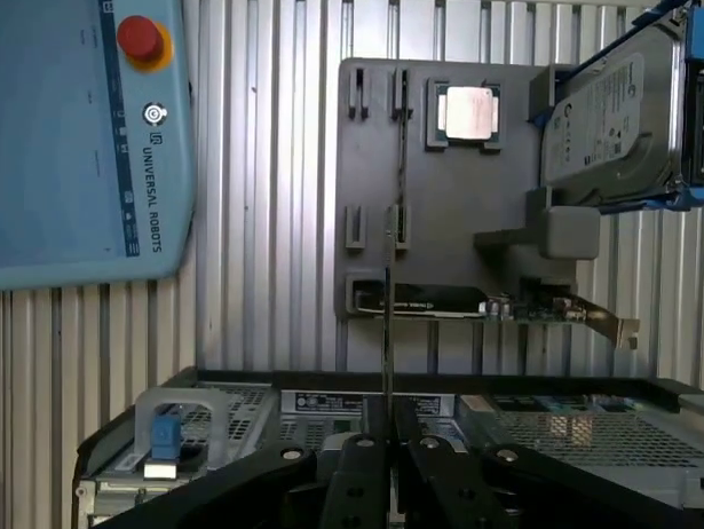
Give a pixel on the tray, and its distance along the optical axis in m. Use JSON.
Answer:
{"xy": [372, 173], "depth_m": 0.377}

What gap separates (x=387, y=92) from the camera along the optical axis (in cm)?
37.6

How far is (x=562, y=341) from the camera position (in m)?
0.395

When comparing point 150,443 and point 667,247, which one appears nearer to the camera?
point 150,443

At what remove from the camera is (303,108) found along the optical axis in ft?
1.259

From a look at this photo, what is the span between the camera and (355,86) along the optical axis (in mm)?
359

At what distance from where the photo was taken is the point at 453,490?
0.084m

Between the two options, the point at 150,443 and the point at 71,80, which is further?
the point at 71,80

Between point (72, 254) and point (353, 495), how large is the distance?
341mm

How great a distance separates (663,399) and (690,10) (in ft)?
0.913

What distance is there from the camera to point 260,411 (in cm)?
31.7

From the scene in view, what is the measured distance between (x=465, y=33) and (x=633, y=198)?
0.211 metres

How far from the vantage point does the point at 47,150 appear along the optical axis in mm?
342

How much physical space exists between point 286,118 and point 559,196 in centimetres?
22.9

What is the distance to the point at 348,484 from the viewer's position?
0.086m

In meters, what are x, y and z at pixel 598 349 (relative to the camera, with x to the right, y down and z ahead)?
(0.219, 0.076, 0.396)

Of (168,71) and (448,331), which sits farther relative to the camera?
(448,331)

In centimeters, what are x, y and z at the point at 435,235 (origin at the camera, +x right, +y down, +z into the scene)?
(7.0, -2.4, 37.8)
